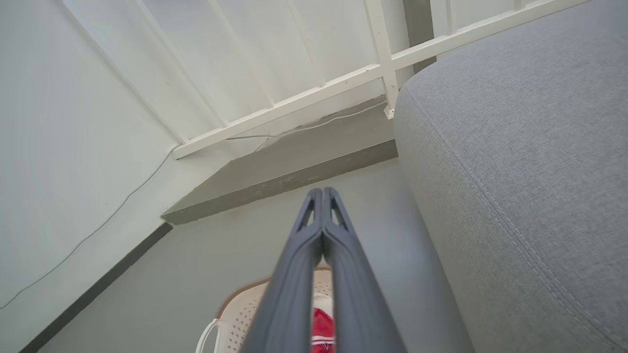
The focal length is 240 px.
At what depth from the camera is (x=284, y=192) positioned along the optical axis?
88.0 cm

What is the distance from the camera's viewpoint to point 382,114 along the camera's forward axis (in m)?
0.86

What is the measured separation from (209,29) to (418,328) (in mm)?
1092

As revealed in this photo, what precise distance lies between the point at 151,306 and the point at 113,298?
0.784 ft

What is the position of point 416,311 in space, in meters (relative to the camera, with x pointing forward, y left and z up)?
(0.446, -0.193, -0.257)

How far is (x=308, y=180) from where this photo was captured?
845mm

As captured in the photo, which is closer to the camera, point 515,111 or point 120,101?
point 515,111

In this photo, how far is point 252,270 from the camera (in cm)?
68.1

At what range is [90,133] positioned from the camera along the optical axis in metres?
0.76

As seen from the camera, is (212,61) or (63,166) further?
(212,61)

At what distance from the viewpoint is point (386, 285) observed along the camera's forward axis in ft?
1.65

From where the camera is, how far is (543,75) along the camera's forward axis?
264mm

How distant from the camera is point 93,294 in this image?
2.903 feet

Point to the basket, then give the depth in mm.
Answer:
(240, 303), 473 mm

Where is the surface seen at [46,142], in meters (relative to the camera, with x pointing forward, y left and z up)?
(0.695, 0.822, 0.100)

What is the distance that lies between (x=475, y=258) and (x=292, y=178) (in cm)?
65.8

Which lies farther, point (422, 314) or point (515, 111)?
point (422, 314)

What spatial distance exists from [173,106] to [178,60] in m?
0.23
